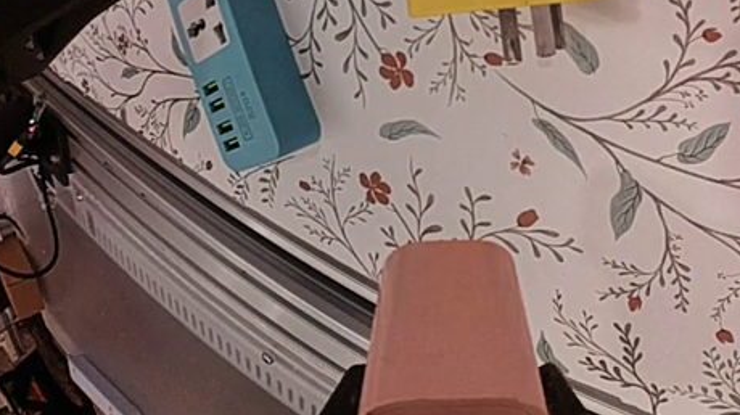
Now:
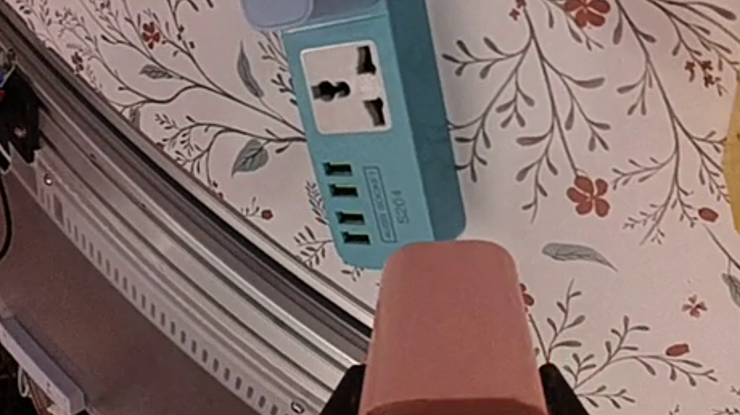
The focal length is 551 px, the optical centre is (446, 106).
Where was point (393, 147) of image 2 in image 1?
[233, 56]
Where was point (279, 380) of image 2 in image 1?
[251, 333]
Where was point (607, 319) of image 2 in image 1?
[452, 193]
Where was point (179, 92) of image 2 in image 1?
[144, 82]
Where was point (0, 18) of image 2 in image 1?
[35, 71]
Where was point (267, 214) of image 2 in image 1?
[209, 165]
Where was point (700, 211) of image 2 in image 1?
[485, 57]
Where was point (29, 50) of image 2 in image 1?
[57, 91]
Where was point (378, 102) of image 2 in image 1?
[220, 25]
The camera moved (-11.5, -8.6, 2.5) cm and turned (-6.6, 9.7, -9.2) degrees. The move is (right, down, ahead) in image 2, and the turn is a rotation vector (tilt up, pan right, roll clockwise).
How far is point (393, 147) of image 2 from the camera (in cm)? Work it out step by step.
In image 1: (233, 56)
Lens distortion: too large to triangulate
Depth ≈ 20.1 cm
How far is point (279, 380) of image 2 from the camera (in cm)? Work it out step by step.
In image 1: (251, 333)
Lens distortion: too large to triangulate
Depth ≈ 32.5 cm
